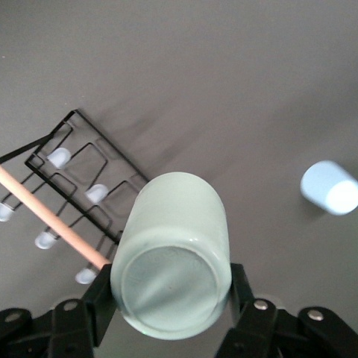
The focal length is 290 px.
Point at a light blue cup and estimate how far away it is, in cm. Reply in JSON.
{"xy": [332, 188], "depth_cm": 45.2}
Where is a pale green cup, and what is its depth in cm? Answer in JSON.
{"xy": [172, 253], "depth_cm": 12.5}
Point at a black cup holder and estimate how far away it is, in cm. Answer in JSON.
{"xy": [69, 197], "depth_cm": 51.5}
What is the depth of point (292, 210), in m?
0.55
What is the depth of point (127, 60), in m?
0.45
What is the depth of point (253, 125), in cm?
49.6
